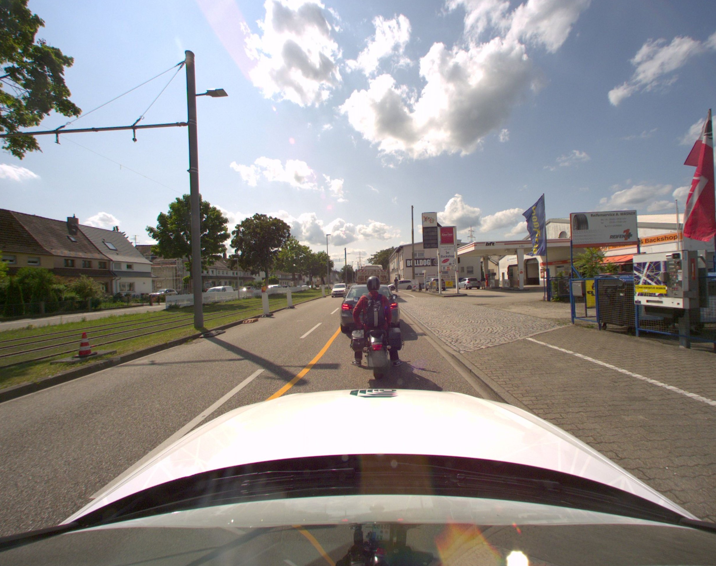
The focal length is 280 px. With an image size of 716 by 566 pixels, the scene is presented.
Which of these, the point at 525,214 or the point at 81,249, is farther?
the point at 81,249

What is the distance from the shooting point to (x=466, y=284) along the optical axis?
3509 centimetres

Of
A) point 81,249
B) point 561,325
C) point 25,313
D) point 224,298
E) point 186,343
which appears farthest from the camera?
point 81,249

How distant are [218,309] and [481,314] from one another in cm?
1767

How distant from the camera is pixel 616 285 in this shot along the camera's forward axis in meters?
6.50

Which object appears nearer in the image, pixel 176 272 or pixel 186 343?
pixel 186 343

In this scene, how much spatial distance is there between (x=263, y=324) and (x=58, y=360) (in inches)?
232

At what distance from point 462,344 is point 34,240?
44368mm

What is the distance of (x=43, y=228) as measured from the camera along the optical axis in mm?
33525

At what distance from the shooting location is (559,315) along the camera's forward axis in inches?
388

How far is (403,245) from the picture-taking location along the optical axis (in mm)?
49029

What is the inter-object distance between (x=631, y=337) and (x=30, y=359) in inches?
553

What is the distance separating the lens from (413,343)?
6922mm

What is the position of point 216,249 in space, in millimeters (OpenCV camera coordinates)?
(-12504, -2982, 25773)

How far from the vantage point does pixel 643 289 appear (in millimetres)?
5516

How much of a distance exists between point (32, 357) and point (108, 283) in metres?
38.0

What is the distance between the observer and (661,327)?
6610mm

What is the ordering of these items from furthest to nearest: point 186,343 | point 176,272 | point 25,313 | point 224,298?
point 176,272 > point 224,298 > point 25,313 > point 186,343

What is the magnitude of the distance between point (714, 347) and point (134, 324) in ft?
61.1

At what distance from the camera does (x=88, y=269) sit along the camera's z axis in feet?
115

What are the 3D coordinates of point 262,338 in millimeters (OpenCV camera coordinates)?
(-2757, 1598, 8397)

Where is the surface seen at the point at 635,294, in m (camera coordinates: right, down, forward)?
(5.78, 0.23, 5.67)

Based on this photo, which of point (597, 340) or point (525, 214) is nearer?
point (597, 340)
